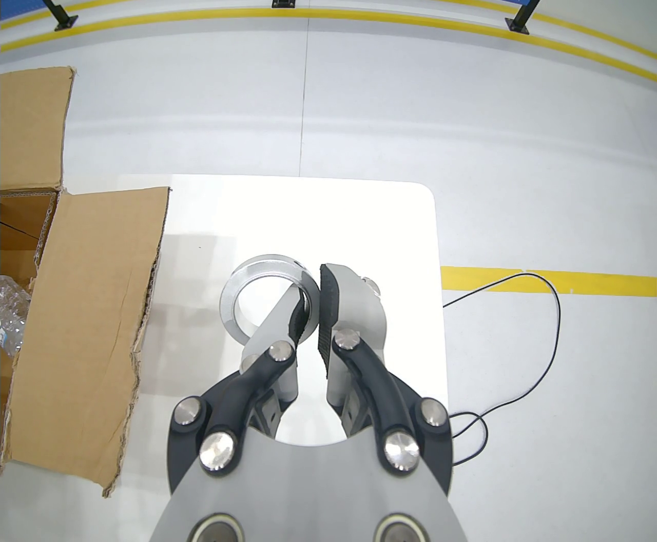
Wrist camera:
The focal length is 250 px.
Input: Depth comparison between point (105, 194) and point (542, 288): which is farther? Use a full sentence.
Output: Comparing how far point (105, 194) and point (542, 288) are from the camera, the farther is point (542, 288).
Input: Which of point (487, 477) and point (128, 115) is at the greater distance from the camera? Use a full sentence.
Output: Of the pair point (487, 477) and point (128, 115), the one farther out is point (128, 115).
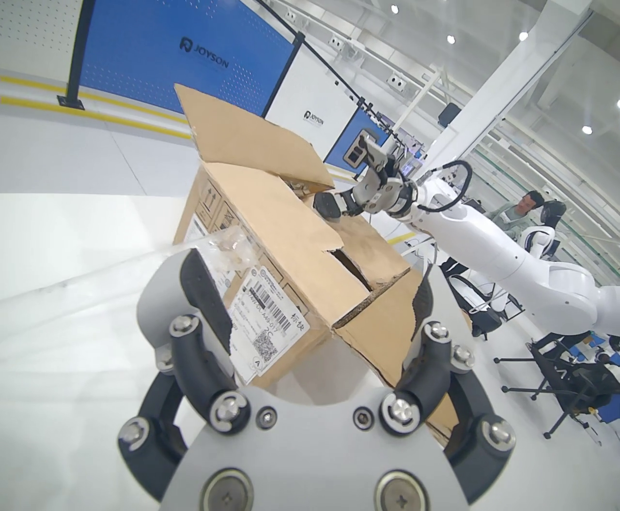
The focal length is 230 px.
Input: Depth comparison between the box at pixel (271, 241) and point (329, 103): which is farther? Use a full sentence.
Output: Comparing how far the box at pixel (271, 241) and point (329, 103) are from the camera, the farther is point (329, 103).
Input: Which of point (120, 29) and point (89, 347) is at the greater distance from the camera? Use a full sentence.
Output: Of the pair point (120, 29) and point (89, 347), the one farther out is point (120, 29).
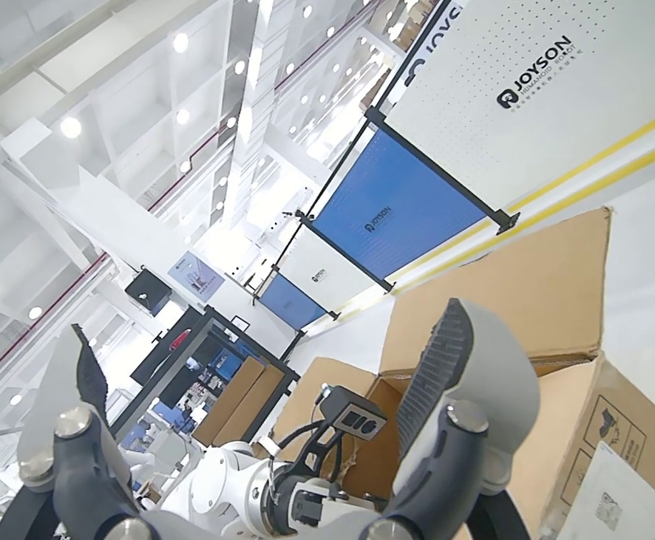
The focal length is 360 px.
Input: Depth comparison between point (466, 277) and point (576, 451): which is farther? Use a full sentence.
Output: Comparing how far point (466, 277) and point (576, 451) are from the camera, the farther is point (466, 277).
Input: Which of point (568, 474) and point (582, 324) is at the greater distance from the camera? Use a full sentence.
Output: Of the pair point (568, 474) and point (582, 324), the one farther out is point (582, 324).
